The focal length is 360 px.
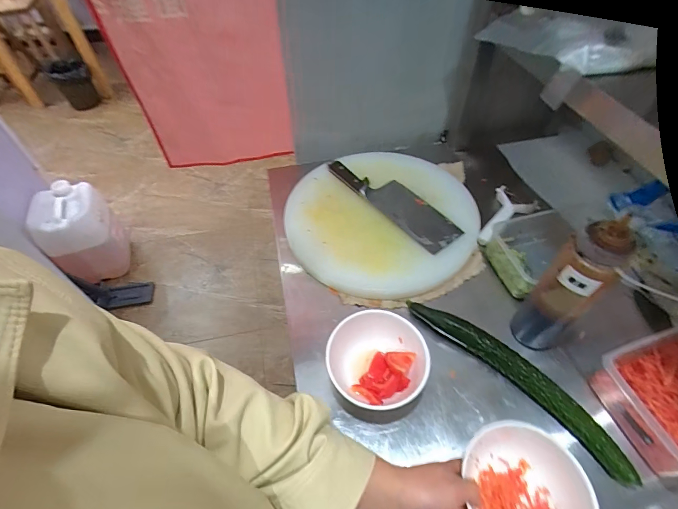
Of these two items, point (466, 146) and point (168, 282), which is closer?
point (466, 146)

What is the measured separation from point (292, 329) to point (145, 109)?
667 millimetres

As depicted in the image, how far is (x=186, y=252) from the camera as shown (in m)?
1.78

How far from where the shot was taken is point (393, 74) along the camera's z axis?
0.79 meters

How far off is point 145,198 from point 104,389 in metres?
2.14

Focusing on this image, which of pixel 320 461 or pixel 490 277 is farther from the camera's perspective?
pixel 490 277

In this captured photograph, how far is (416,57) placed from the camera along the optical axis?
0.75 m

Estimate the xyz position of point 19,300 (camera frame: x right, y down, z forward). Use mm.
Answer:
(-139, 20, 156)

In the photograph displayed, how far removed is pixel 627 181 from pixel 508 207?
30.9 centimetres

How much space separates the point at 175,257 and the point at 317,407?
63.68 inches

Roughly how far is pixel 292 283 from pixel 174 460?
41.5 centimetres

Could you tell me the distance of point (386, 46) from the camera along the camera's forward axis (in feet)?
2.07

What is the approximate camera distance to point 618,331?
24.53 inches

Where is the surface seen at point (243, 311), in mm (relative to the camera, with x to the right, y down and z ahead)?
(-413, 249, 1556)

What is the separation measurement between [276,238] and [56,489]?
0.54 meters

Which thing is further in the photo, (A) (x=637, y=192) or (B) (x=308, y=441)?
(A) (x=637, y=192)

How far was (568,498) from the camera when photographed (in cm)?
41.8

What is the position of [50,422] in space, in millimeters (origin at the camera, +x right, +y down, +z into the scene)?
(-130, 75, 162)

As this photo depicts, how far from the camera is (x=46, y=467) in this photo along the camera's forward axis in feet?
0.52

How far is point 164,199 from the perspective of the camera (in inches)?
80.17

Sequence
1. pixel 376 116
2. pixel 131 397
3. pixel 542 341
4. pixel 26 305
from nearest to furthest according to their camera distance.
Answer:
pixel 26 305 < pixel 131 397 < pixel 542 341 < pixel 376 116

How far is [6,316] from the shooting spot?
0.503ft

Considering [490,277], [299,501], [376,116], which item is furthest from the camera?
[376,116]
